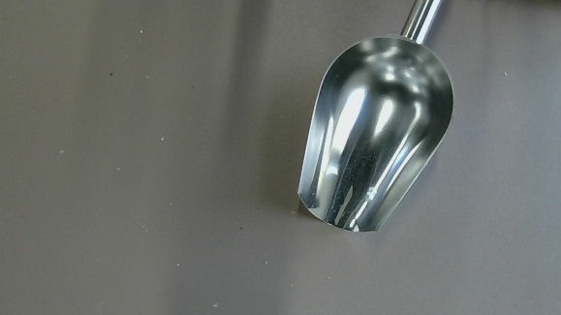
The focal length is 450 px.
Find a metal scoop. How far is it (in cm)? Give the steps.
Position in the image: (373, 144)
Edges: (336, 59), (452, 98)
Size in pixels = √((452 - 336)² + (98 - 59)²) = 122 px
Real size ≈ 9.2 cm
Depth = focal length · real size / size in pixels = 450 · 9.2 / 122 = 33.9 cm
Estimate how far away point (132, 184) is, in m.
0.365
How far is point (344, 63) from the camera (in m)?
0.339
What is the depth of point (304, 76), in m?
0.372
